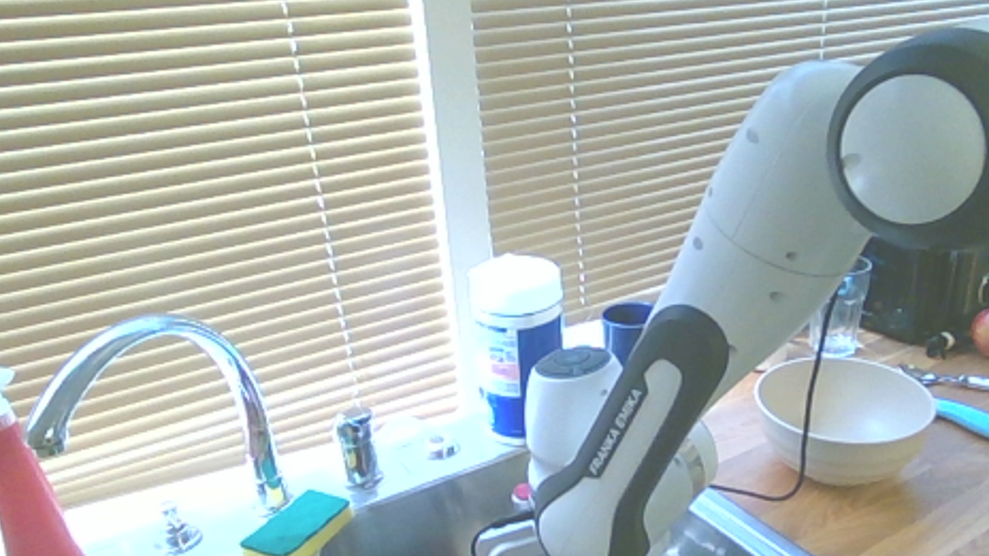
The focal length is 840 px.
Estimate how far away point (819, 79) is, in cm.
48.8
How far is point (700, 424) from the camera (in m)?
0.719
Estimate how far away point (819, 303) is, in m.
0.556
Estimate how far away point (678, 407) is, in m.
0.561
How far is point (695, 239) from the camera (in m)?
0.562
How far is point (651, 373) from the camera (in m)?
0.567
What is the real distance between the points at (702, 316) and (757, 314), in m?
0.035
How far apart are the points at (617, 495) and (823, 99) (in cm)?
30.2
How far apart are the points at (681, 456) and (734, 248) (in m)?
0.218
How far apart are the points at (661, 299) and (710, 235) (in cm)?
5.6
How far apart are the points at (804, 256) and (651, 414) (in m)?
0.146
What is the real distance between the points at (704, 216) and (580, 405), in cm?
22.9
